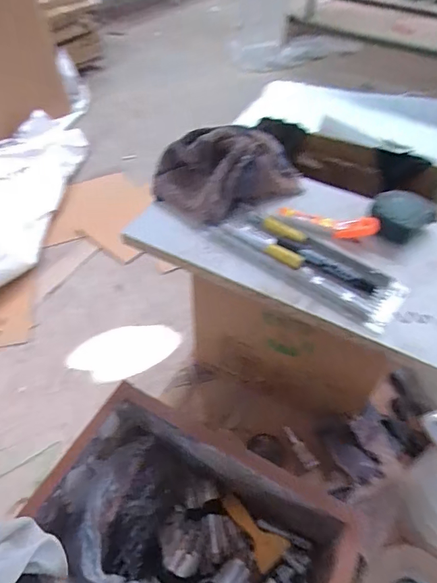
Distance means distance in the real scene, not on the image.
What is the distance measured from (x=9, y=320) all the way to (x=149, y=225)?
4.344 feet

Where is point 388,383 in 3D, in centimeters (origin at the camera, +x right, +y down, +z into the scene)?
(32.2, 17.5, 76.7)

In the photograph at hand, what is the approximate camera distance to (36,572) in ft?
0.722

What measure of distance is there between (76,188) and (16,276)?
589 mm

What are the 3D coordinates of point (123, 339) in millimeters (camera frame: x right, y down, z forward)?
(-363, 181, 1537)

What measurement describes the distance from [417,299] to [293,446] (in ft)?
1.193

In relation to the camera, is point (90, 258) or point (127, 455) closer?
point (127, 455)

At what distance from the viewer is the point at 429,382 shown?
2.390ft

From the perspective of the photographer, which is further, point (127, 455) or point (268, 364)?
point (268, 364)

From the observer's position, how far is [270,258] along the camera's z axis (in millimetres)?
479

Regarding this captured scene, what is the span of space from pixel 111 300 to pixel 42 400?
0.476m

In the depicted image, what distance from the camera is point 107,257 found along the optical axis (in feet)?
5.956

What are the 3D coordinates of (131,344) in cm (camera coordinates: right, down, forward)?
(-32.7, 19.9, 152.4)

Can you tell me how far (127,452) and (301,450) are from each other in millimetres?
297

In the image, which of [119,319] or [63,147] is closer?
[119,319]

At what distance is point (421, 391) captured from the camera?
73.6cm

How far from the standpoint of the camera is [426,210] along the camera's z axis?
0.499 metres

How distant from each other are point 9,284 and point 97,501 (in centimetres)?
142.9

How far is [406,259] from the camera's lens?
484mm

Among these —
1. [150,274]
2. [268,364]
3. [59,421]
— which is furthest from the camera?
[150,274]

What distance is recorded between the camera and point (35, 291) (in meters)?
1.691

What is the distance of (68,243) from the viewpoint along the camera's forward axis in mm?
1831

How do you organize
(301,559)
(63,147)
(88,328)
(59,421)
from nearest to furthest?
(301,559), (59,421), (88,328), (63,147)
